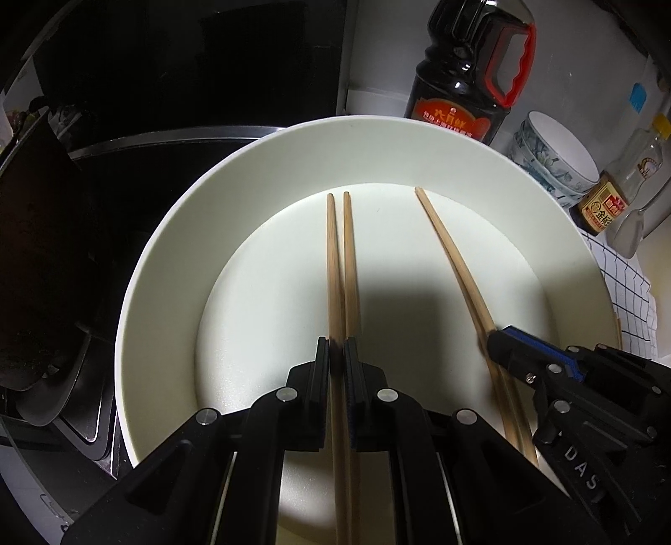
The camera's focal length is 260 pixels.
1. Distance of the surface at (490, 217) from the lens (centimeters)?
roughly 18.4 cm
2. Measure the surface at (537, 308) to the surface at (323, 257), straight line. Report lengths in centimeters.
roughly 17.4 cm
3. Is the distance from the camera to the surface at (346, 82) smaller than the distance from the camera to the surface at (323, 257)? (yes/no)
no
